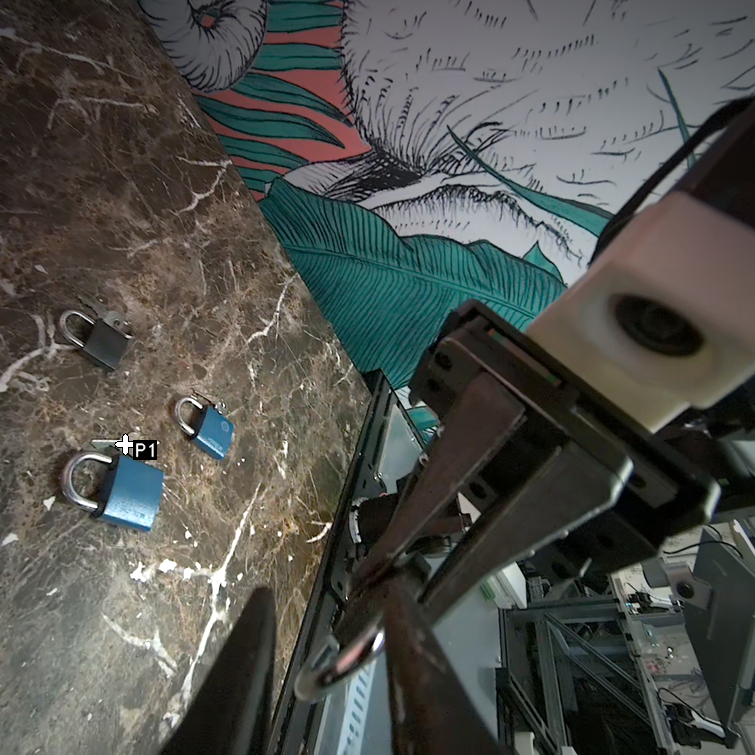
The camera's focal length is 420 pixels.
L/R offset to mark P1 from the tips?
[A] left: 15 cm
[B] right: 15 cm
A
